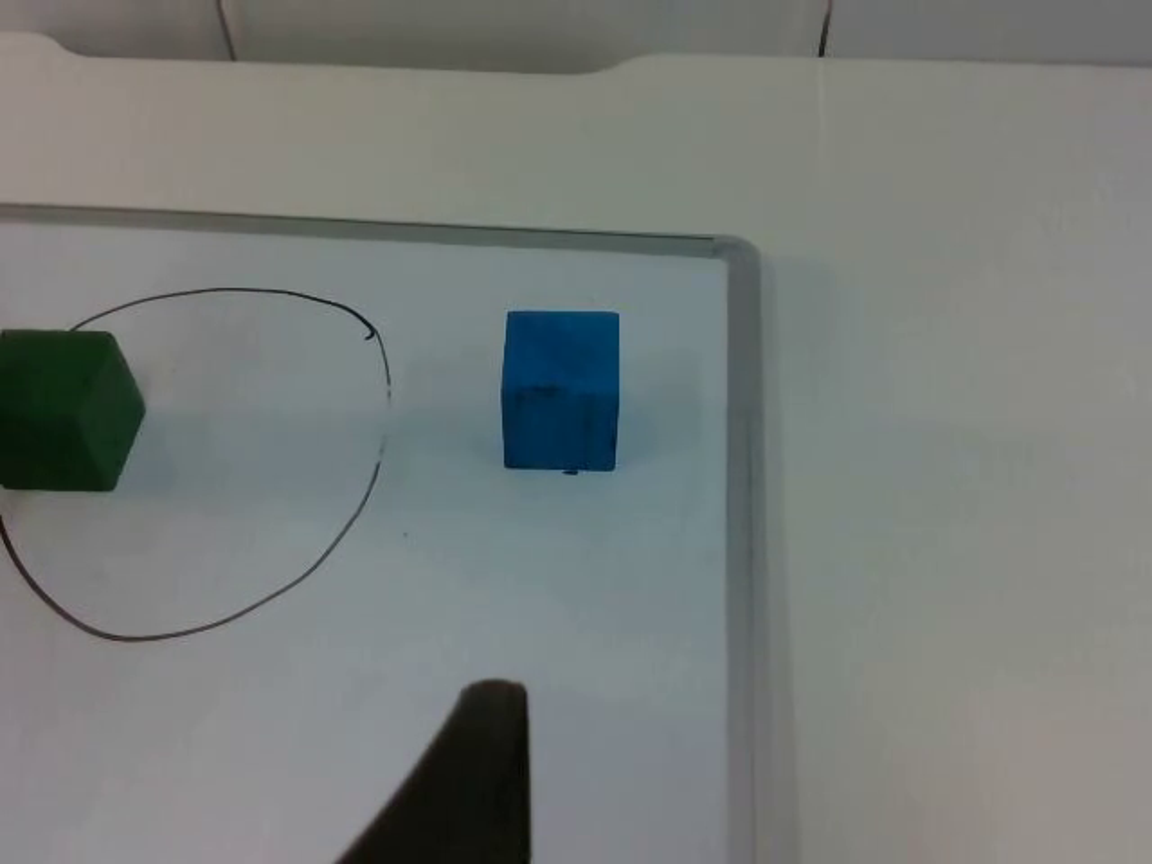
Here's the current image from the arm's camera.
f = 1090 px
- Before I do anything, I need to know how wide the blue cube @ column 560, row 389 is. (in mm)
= 48
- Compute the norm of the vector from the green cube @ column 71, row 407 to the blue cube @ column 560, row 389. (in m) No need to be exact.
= 0.20
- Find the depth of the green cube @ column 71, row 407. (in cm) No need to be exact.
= 44
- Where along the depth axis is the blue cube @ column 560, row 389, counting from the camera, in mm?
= 445
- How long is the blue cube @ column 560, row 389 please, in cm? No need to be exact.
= 7
